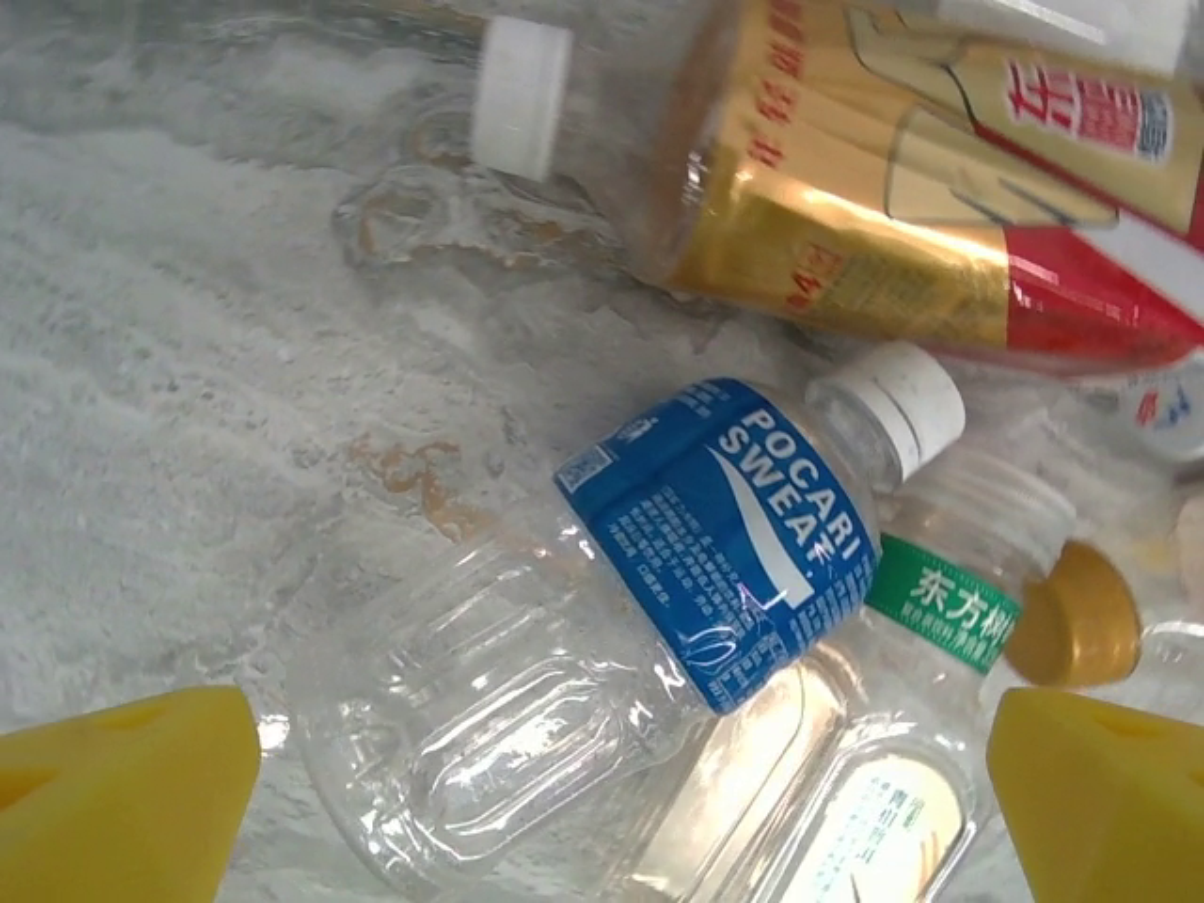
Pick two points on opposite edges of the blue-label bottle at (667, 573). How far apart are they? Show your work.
Physical size ~ 19.3 cm
Endpoints: (331, 812), (947, 376)
Size in pixels = sqrt((947 - 331)**2 + (812 - 376)**2) = 755 px
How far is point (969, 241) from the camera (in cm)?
14.7
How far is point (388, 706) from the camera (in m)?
0.197
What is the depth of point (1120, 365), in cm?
16.8
